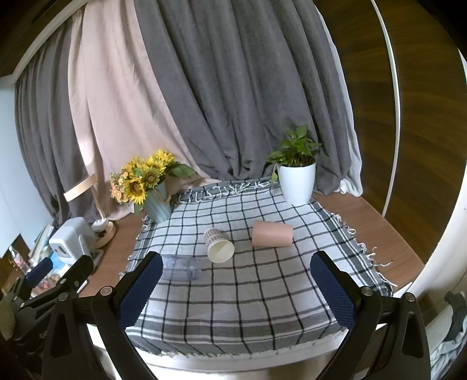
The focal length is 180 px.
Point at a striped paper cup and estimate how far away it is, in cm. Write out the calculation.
Position in the image: (219, 245)
Edge pixels: (207, 247), (232, 242)
Apparent span = sqrt((232 - 207)**2 + (247 - 242)**2) = 25 px
Actual span ~ 6.5 cm
Distance from the camera = focal length * actual span / apparent span = 180 * 6.5 / 25 = 46.8 cm
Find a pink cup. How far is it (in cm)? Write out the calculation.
Position in the image: (272, 234)
Edge pixels: (252, 234), (293, 234)
Apparent span = 293 - 252 = 41 px
Actual span ~ 10.9 cm
Distance from the camera = focal length * actual span / apparent span = 180 * 10.9 / 41 = 47.9 cm
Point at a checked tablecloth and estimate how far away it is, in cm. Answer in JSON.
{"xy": [263, 292], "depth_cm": 36.8}
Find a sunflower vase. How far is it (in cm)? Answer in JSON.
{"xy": [156, 205], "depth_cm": 65.3}
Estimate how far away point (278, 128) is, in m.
0.664
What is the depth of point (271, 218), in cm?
60.0
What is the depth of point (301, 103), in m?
0.545
